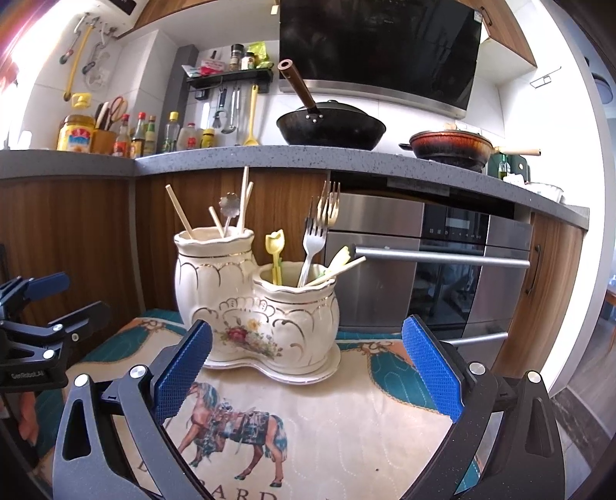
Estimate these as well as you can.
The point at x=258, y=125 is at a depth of 36.4 inches.
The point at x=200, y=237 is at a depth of 9.5 inches.
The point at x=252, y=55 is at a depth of 29.4 inches.
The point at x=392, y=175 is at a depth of 16.1 inches.
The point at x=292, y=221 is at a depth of 18.0 inches.
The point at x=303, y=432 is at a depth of 6.4 inches.
